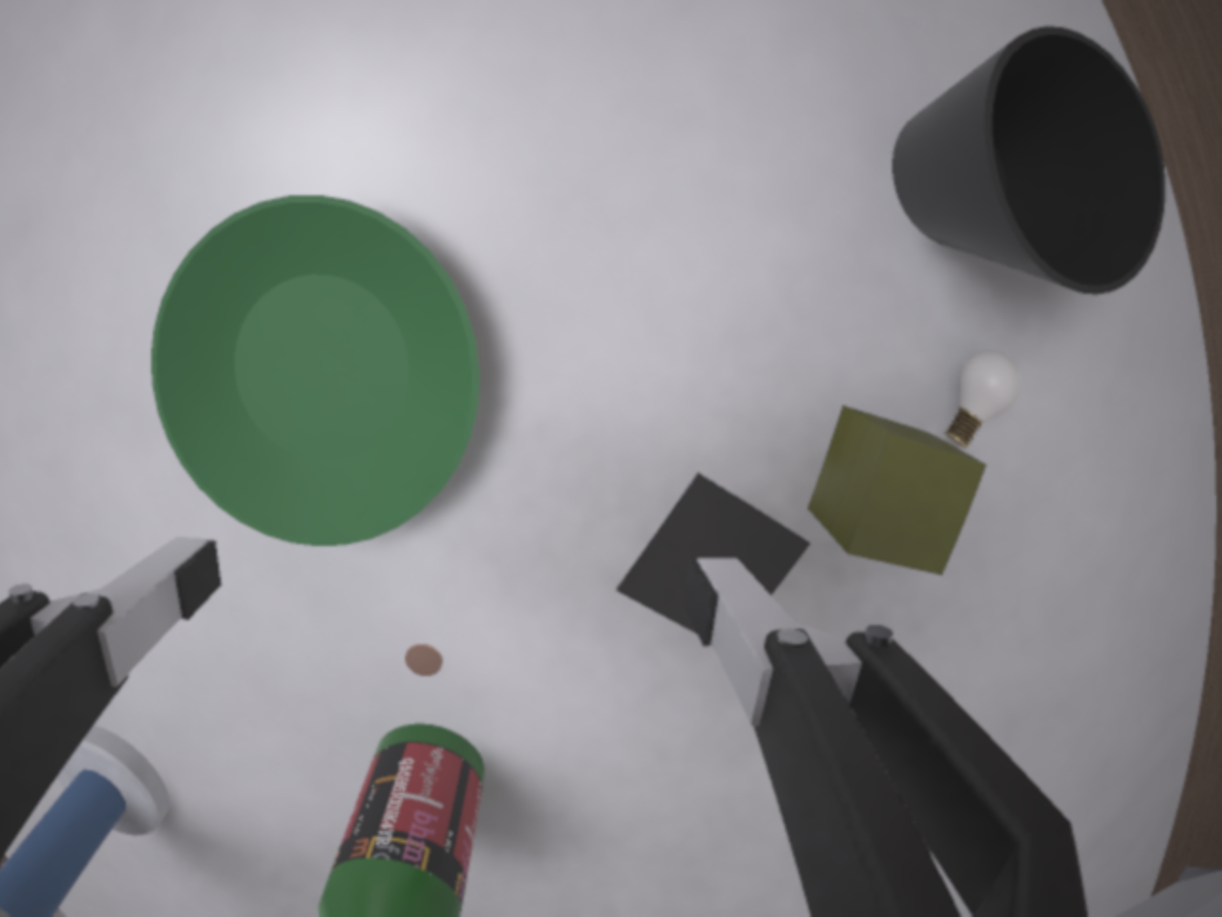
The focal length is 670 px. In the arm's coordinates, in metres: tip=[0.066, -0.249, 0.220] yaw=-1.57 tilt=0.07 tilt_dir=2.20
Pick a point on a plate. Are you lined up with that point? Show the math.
Plate: pixel (316, 371)
Spot straight below the gripper: (510, 404)
Offset right in the image: about -0.083 m
Offset up in the image: about 0.013 m
Image right, in the arm's axes = (cos(yaw), sin(yaw)) = (cos(-1.57), sin(-1.57)) = (0.001, -1.000)
Image up, in the arm's axes = (-sin(yaw), cos(yaw)) = (1.000, 0.001)
Move = offset right * image right + offset up * image up = -0.083 * (0.001, -1.000) + 0.013 * (1.000, 0.001) = (0.013, 0.083) m
Target = tip + move = (0.066, -0.249) + (0.013, 0.083) = (0.079, -0.166) m
Length of the move = sqrt(0.013^2 + 0.083^2) = 0.084 m
Lined up (within 0.02 m)? 0.084 >= 0.02, so no
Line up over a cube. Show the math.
Cube: pixel (894, 491)
Spot straight below the gripper: (510, 404)
Offset right in the image: about 0.151 m
Offset up in the image: about -0.014 m
Image right, in the arm's axes = (cos(yaw), sin(yaw)) = (cos(-1.57), sin(-1.57)) = (0.001, -1.000)
Image up, in the arm's axes = (-sin(yaw), cos(yaw)) = (1.000, 0.001)
Move = offset right * image right + offset up * image up = 0.151 * (0.001, -1.000) + (-0.014) * (1.000, 0.001) = (-0.014, -0.151) m
Target = tip + move = (0.066, -0.249) + (-0.014, -0.151) = (0.052, -0.400) m
Length of the move = sqrt((-0.014)^2 + (-0.151)^2) = 0.152 m
Lined up already (within 0.02 m)? 0.152 >= 0.02, so no
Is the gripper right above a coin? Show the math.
Coin: pixel (422, 660)
Spot straight below the gripper: (510, 404)
Offset right in the image: about -0.040 m
Offset up in the image: about -0.128 m
Image right, in the arm's axes = (cos(yaw), sin(yaw)) = (cos(-1.57), sin(-1.57)) = (0.001, -1.000)
Image up, in the arm's axes = (-sin(yaw), cos(yaw)) = (1.000, 0.001)
Move = offset right * image right + offset up * image up = -0.040 * (0.001, -1.000) + (-0.128) * (1.000, 0.001) = (-0.128, 0.040) m
Target = tip + move = (0.066, -0.249) + (-0.128, 0.040) = (-0.062, -0.209) m
Length of the move = sqrt((-0.128)^2 + 0.040^2) = 0.134 m
Lined up (within 0.02 m)? 0.134 >= 0.02, so no
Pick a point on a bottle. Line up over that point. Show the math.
Bottle: pixel (409, 830)
Spot straight below the gripper: (510, 404)
Offset right in the image: about -0.034 m
Offset up in the image: about -0.171 m
Image right, in the arm's axes = (cos(yaw), sin(yaw)) = (cos(-1.57), sin(-1.57)) = (0.001, -1.000)
Image up, in the arm's axes = (-sin(yaw), cos(yaw)) = (1.000, 0.001)
Move = offset right * image right + offset up * image up = -0.034 * (0.001, -1.000) + (-0.171) * (1.000, 0.001) = (-0.171, 0.034) m
Target = tip + move = (0.066, -0.249) + (-0.171, 0.034) = (-0.105, -0.215) m
Length of the move = sqrt((-0.171)^2 + 0.034^2) = 0.174 m
Lined up already (within 0.02 m)? 0.174 >= 0.02, so no
